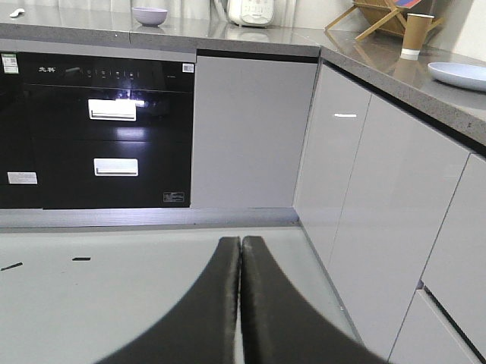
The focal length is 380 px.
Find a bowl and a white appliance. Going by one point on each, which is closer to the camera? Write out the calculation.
Bowl: at (150, 17), depth ~ 141.7 cm
White appliance: at (252, 13), depth ~ 172.5 cm
Compare the depths: 141.7 < 172.5
Closer to the camera: bowl
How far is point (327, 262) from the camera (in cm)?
134.6
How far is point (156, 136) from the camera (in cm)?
149.0
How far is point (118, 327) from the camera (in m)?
1.205
